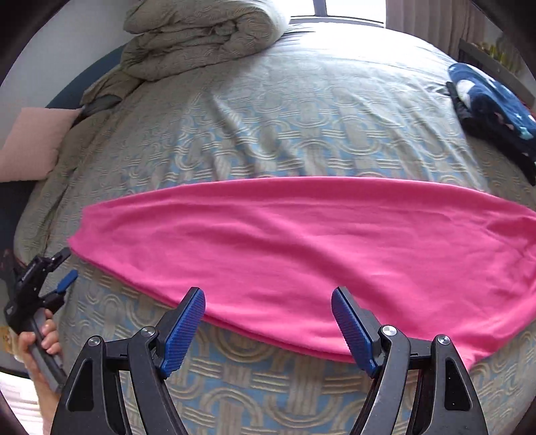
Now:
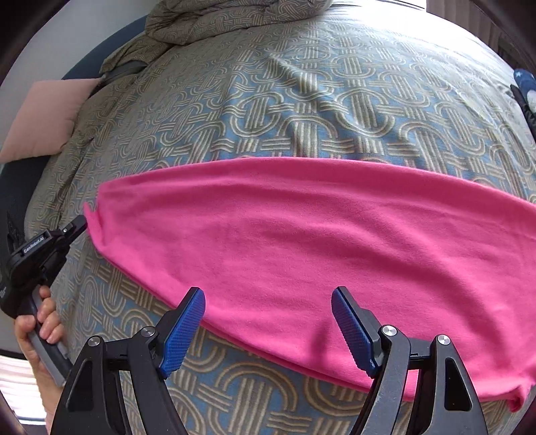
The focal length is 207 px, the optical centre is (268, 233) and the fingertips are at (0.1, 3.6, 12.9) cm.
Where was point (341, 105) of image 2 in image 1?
[252, 138]
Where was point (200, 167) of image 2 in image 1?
[160, 192]
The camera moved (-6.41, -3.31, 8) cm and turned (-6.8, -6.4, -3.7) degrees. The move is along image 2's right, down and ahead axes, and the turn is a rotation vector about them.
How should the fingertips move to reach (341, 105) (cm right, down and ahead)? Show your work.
In image 1: (252, 138)
Lens distortion: too large to triangulate
Estimated depth: about 18.7 cm
Right of the camera: about 8.1 cm
Down from the camera: about -14.3 cm
From the fingertips = (right, down, depth) - fingertips = (8.1, -14.3, 18.7) - (0.1, 3.6, 12.9) = (8.0, -17.9, 5.8) cm
Between the fingers? no
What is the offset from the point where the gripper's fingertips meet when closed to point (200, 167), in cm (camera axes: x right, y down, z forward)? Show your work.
In image 1: (160, 192)
Lens distortion: too large to triangulate
Estimated depth: about 18.9 cm
Right of the camera: about -6.8 cm
Down from the camera: about -6.6 cm
From the fingertips = (right, down, depth) - fingertips = (-6.8, -6.6, 18.9) - (0.1, 3.6, 12.9) = (-6.9, -10.2, 6.0) cm
Between the fingers? no
